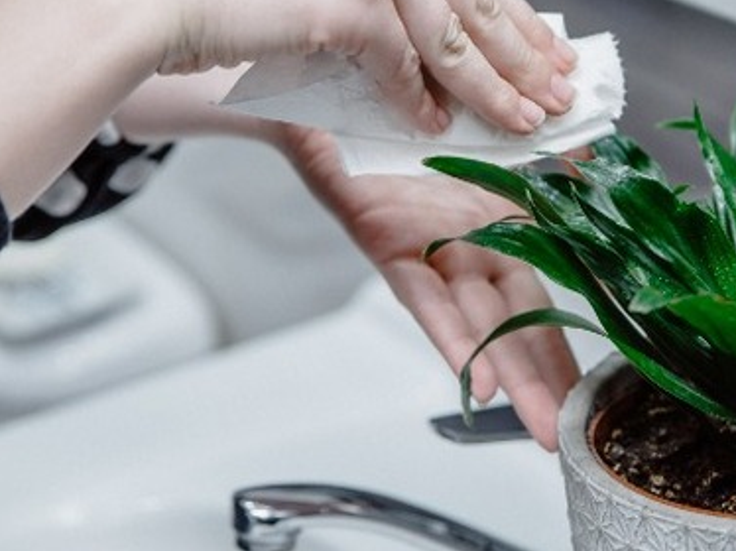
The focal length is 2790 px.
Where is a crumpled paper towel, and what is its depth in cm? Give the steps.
Location: (406, 144)
Edge pixels: (221, 101), (622, 109)
Apparent span = √((622 - 221)² + (109 - 101)²) = 401 px
Physical span ≈ 13.0 cm
Depth = focal length × physical span / apparent span = 2790 × 13.0 / 401 = 90.4 cm
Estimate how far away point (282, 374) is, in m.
1.279
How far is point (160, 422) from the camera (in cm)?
124.5
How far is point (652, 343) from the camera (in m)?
0.892
